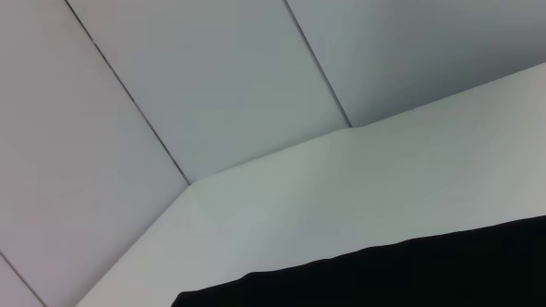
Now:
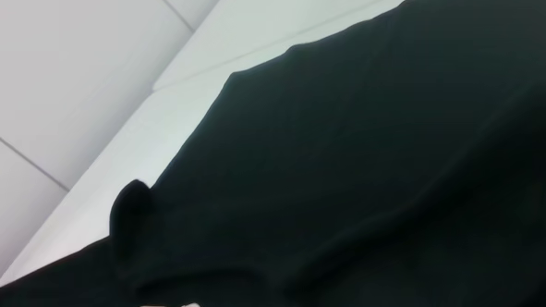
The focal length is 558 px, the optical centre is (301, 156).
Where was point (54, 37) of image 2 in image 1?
out of view
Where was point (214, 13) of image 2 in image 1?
[87, 305]
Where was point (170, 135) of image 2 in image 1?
out of view
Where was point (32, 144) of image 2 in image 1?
out of view
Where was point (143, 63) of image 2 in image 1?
out of view
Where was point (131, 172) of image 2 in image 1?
out of view
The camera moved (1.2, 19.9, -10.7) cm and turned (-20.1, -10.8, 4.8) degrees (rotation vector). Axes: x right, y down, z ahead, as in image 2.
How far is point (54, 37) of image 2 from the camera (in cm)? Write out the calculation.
In image 1: out of view, so can't triangulate
Depth ≈ 94.7 cm
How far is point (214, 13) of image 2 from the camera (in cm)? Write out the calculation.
In image 1: (87, 305)
Lens distortion: small
Without the rotation = (87, 305) rotated by (20.1, 10.8, -4.8) degrees = (211, 115)
Parallax in y = 115 − 13 = 102 px
Pixels from centre = 115 − 156 = -41 px
Depth = (focal length × move down − pixels from centre × move ahead) ÷ parallax = (558 × 19.9 − (-41) × (-10.7)) ÷ 102 = (11104.2 − 438.7) ÷ 102 = 10665.5 ÷ 102 = 104.6 cm
